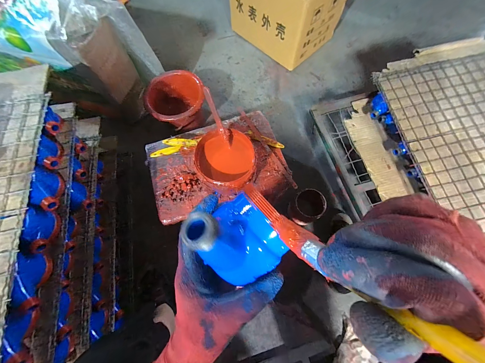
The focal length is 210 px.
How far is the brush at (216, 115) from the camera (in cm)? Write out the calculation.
Edges: (203, 88), (229, 144)
True size across the line of sight ≈ 14.7 cm
Size in pixels = √((229 − 203)² + (144 − 88)²) = 62 px
Depth = focal length × true size ÷ size in pixels = 210 × 14.7 ÷ 62 = 49.8 cm
